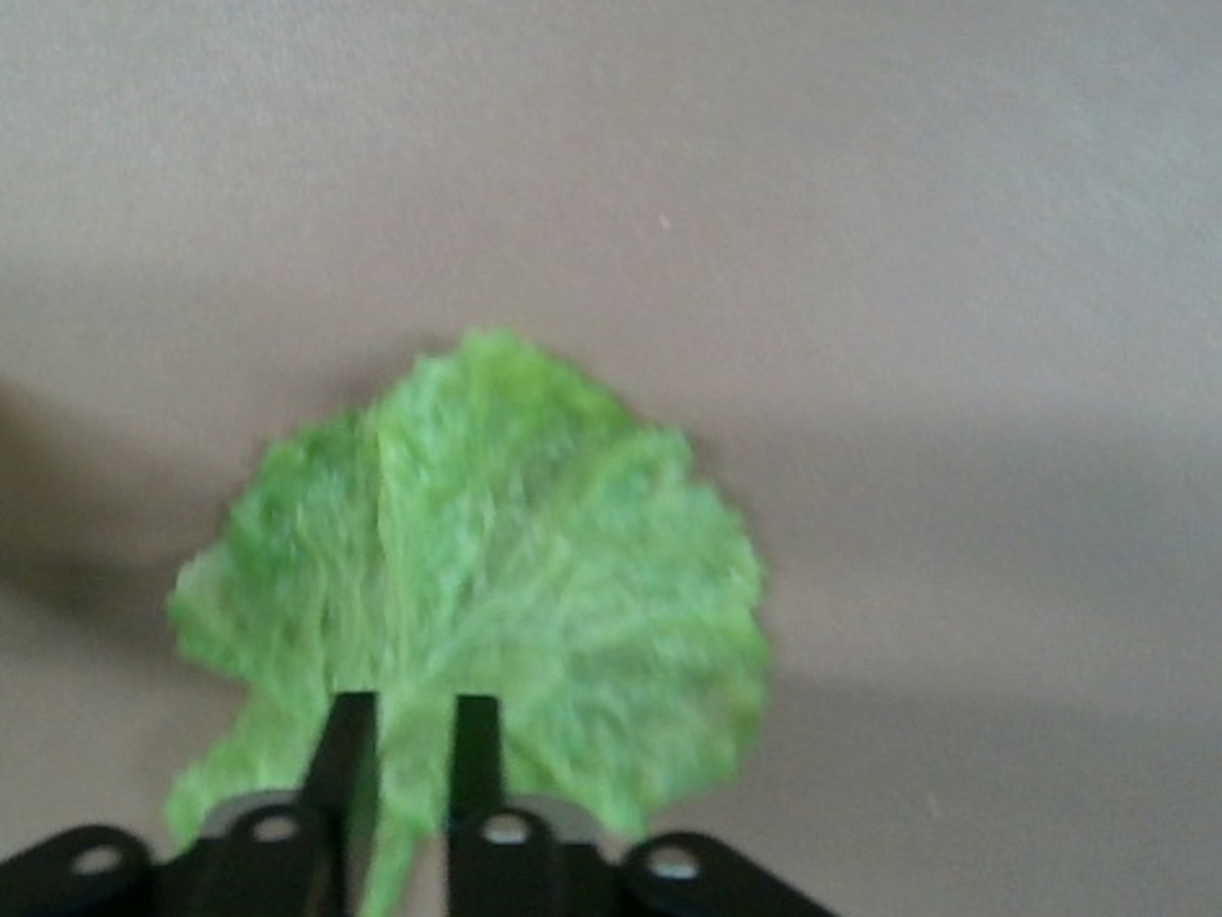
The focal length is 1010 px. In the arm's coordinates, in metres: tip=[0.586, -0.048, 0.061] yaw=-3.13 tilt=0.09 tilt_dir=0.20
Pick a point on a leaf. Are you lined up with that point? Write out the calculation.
Leaf: at (488, 532)
Going straight down, the gripper lands at: (440, 687)
Offset right in the image ≈ 0.008 m
Offset up in the image ≈ 0.028 m
Image right, in the arm's axes = (cos(yaw), sin(yaw)) = (cos(-3.13), sin(-3.13)) = (-1.000, -0.012)
Image up, in the arm's axes = (-sin(yaw), cos(yaw)) = (0.012, -1.000)
Move = offset right × image right + offset up × image up = 0.008 × (-1.000, -0.012) + 0.028 × (0.012, -1.000) = (-0.008, -0.028) m
New position = tip + move = (0.586, -0.048) + (-0.008, -0.028) = (0.578, -0.076) m
Length of the move = √((-0.008)² + (-0.028)²) = 0.029 m
Lined up (within 0.02 m)? 0.029 ≥ 0.02, so no
